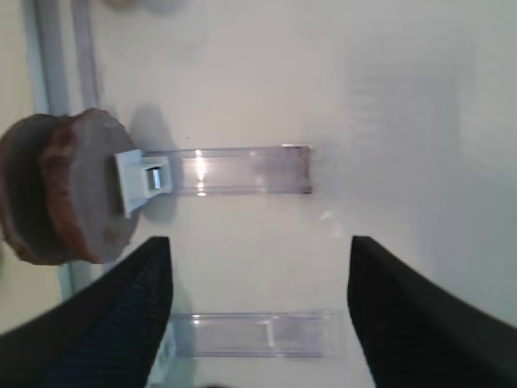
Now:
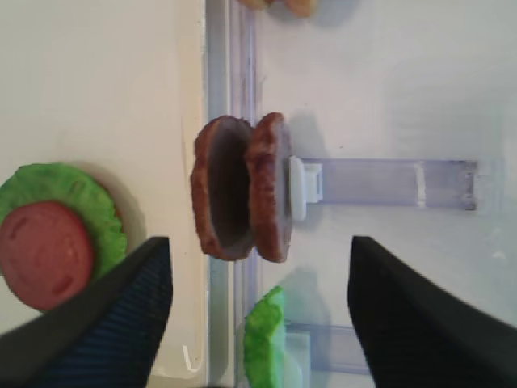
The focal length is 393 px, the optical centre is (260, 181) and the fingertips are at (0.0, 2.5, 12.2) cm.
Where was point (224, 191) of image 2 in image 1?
[35, 196]
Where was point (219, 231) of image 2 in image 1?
[30, 238]
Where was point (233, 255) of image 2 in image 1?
[56, 260]
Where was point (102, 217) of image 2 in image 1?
out of view
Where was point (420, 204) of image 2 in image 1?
[262, 191]
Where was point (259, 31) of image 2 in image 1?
[94, 19]
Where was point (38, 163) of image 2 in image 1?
out of view
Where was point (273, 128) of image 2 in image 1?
[75, 129]
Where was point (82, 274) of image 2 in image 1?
out of view
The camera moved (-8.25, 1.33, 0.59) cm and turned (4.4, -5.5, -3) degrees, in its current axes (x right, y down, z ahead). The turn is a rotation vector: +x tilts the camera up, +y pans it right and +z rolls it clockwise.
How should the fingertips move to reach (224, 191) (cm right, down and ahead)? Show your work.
Match in image 1: (35, 196)
Lens distortion: small
With the camera's turn undone = (35, 196) rotated by (-4.4, 5.5, 3) degrees = (81, 215)
Shift in x = 81 - 224 = -143 px
Pixels from centre = 81 - 260 = -179 px
Depth = (focal length · move right - pixels from centre · move ahead) / shift = (393 · (-8.25) - (-179) · 0.59) / (-143) = (-3242.25 - (-105.61)) / (-143) = -3136.64 / (-143) = 21.9 cm
Right of the camera = (x - centre x) · depth / focal length = (224 - 260) · 21.9 / 393 = -2.0 cm
Down from the camera = (y - centre y) · depth / focal length = (191 - 181) · 21.9 / 393 = 0.6 cm
Offset = (right, down, depth) - fingertips = (-2.0, 0.6, 21.9) - (0.0, 2.5, 12.2) = (-2.0, -1.9, 9.7) cm
If I closed now, would that point be between the fingertips? no
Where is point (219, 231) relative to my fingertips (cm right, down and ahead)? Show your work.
Match in image 1: (30, 238)
Lens distortion: small
With the camera's turn undone = (30, 238) rotated by (-4.4, 5.5, 3) degrees = (72, 255)
Shift in x = 72 - 219 = -147 px
Pixels from centre = 72 - 260 = -188 px
Depth = (focal length · move right - pixels from centre · move ahead) / shift = (393 · (-8.25) - (-188) · 0.59) / (-147) = (-3242.25 - (-110.92)) / (-147) = -3131.33 / (-147) = 21.3 cm
Right of the camera = (x - centre x) · depth / focal length = (219 - 260) · 21.3 / 393 = -2.2 cm
Down from the camera = (y - centre y) · depth / focal length = (231 - 181) · 21.3 / 393 = 2.7 cm
Offset = (right, down, depth) - fingertips = (-2.2, 2.7, 21.3) - (0.0, 2.5, 12.2) = (-2.2, 0.2, 9.1) cm
If I closed now, would that point be between the fingertips? no
